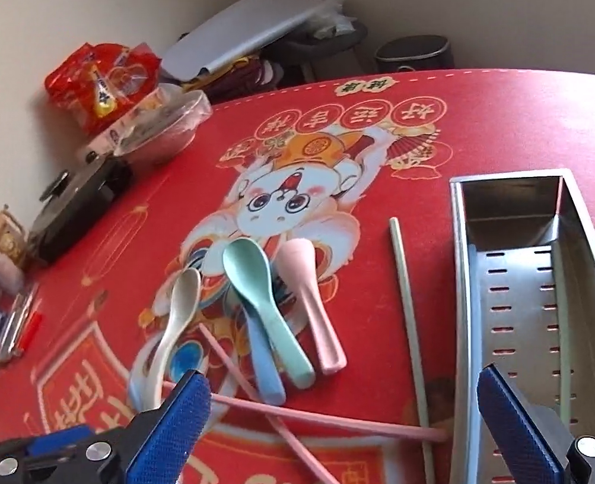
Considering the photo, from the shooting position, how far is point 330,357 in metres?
0.229

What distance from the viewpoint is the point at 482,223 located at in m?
0.265

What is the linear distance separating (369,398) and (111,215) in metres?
0.551

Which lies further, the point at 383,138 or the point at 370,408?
the point at 383,138

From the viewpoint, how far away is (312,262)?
0.964 ft

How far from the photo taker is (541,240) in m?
0.231

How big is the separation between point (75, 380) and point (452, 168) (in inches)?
18.11

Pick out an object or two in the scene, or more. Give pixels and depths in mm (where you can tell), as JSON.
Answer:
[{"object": "blue chopstick", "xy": [470, 477]}, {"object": "steel tray", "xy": [457, 329]}, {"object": "pale chopstick", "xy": [411, 334], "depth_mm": 222}, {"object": "snack bag", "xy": [100, 82], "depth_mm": 699}]

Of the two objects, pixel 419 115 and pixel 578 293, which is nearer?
pixel 578 293

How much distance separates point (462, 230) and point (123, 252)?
0.432 meters

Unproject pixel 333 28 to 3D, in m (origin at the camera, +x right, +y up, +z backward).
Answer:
(0.087, 0.635, -0.951)

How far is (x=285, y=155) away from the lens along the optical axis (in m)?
0.462

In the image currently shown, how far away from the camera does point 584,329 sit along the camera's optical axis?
173 millimetres

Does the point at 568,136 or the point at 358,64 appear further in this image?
the point at 358,64

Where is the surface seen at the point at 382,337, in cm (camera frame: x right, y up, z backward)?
(5.7, -6.4, -23.6)

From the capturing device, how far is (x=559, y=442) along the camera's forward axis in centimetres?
6.1

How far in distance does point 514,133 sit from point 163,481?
0.405m

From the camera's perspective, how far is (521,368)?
17.8 centimetres
